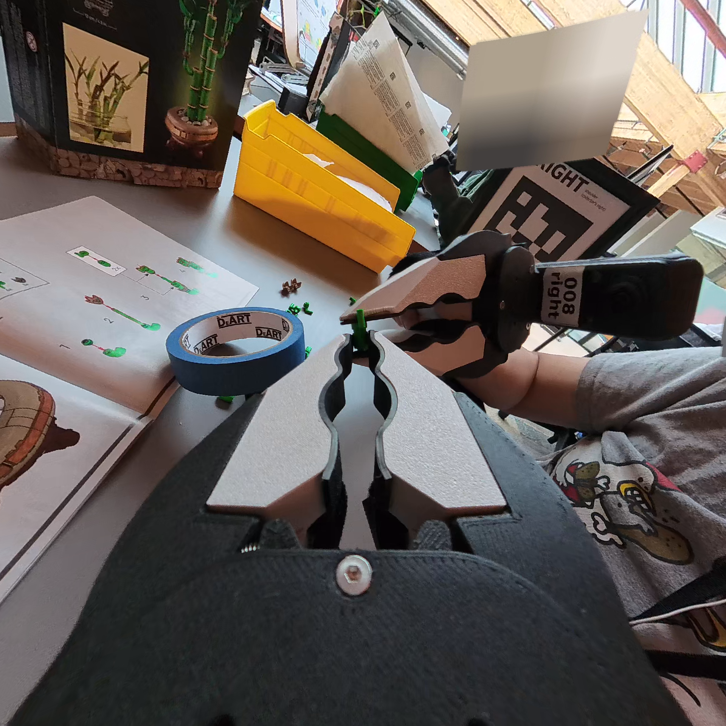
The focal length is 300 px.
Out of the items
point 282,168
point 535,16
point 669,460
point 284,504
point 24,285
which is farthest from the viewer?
point 535,16

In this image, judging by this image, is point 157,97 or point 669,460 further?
point 157,97

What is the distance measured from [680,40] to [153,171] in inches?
306.28

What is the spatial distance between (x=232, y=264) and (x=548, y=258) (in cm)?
56.6

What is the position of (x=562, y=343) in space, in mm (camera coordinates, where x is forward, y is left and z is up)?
(4229, -2764, 270)

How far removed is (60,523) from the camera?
148 millimetres

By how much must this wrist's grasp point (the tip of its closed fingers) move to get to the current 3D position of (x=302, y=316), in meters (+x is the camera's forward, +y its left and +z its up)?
(0.208, 0.071, 0.041)

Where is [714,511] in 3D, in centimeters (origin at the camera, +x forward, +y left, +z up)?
(23.3, -26.9, -11.3)

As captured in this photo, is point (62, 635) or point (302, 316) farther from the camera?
point (302, 316)

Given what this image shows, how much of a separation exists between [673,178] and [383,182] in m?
6.896

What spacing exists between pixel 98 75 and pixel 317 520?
0.417 metres

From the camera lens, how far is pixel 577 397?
0.394 m

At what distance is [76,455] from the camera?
0.165 metres

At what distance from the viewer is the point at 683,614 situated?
22.3 cm

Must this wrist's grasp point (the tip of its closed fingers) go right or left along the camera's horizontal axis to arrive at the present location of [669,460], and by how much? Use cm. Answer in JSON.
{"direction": "right", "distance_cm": 27.3}

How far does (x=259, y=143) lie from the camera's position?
405mm

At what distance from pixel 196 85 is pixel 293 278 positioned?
221mm

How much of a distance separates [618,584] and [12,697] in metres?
0.379

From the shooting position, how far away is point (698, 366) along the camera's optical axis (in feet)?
1.026

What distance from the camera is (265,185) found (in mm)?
446

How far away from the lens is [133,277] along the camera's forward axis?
0.873 ft

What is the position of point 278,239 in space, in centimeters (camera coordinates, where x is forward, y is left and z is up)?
(44.6, 12.4, 18.1)

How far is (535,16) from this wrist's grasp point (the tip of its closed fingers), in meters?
7.397

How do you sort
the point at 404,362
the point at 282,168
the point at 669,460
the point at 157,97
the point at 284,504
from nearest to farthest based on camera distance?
1. the point at 284,504
2. the point at 404,362
3. the point at 669,460
4. the point at 157,97
5. the point at 282,168

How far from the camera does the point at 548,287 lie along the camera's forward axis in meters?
0.214

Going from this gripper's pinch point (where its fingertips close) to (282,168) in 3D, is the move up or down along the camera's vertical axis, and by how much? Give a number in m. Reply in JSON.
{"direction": "up", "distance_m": 0.259}

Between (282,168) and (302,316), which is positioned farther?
(282,168)
